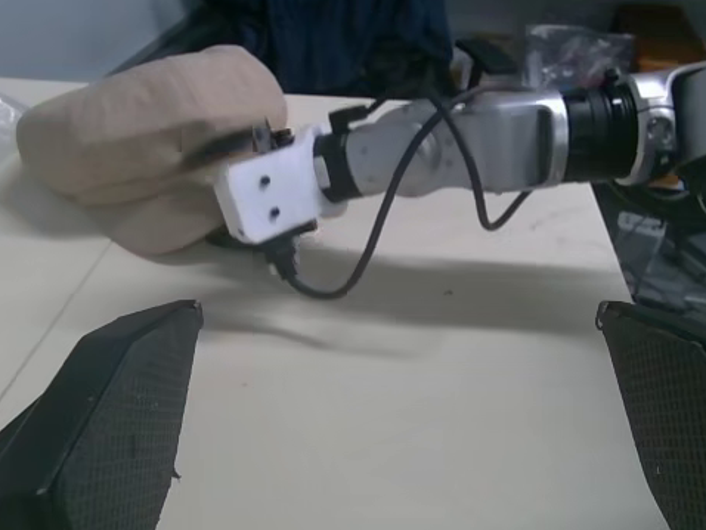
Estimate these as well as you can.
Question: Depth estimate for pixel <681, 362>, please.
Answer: about 7.7 centimeters

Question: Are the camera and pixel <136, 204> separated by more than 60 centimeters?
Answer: no

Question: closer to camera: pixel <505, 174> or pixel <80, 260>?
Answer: pixel <505, 174>

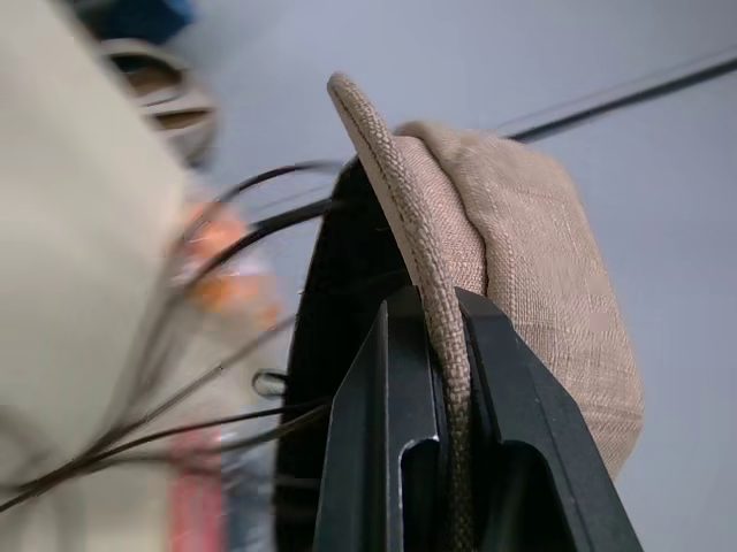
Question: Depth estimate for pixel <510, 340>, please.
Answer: about 7.1 centimeters

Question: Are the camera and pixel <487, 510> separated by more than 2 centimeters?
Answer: yes

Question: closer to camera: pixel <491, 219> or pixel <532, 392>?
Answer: pixel <532, 392>

